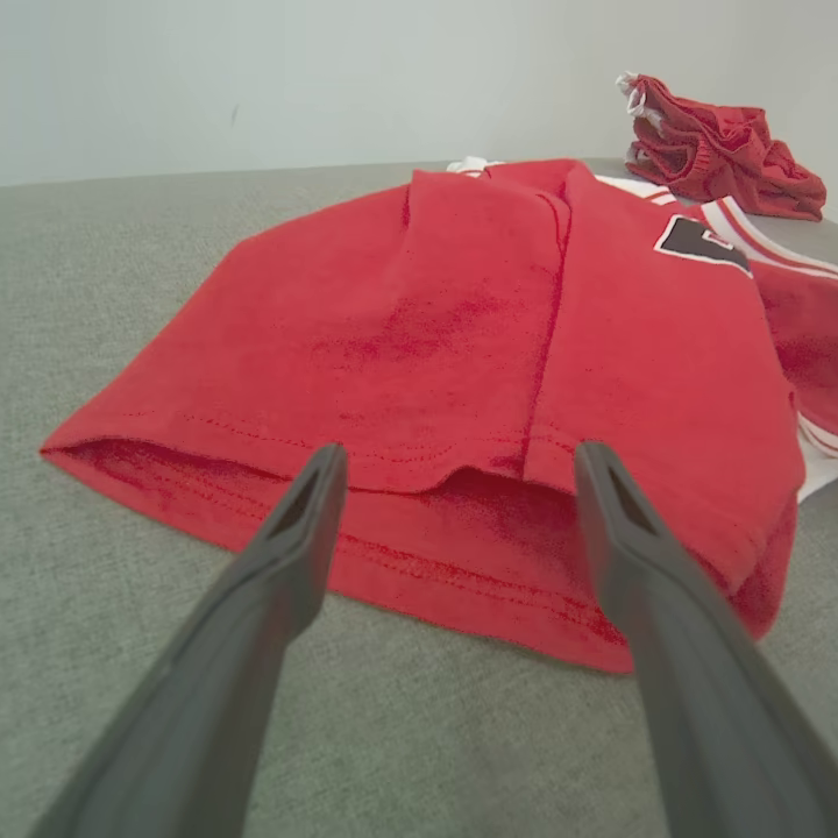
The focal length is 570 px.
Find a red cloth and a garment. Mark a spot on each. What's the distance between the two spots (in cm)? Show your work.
Red cloth: at (705, 153), depth ≈ 42.8 cm
Garment: at (504, 312), depth ≈ 21.3 cm
Difference in the image plane ≈ 24.9 cm
Depth difference = 42.8 − 21.3 = 21.5 cm
Straight-line distance = √(difference in the image plane² + depth difference²) = √(24.9² + 21.5²) = 32.9 cm
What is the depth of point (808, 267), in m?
0.260
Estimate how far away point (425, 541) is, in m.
0.173
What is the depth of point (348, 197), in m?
0.346
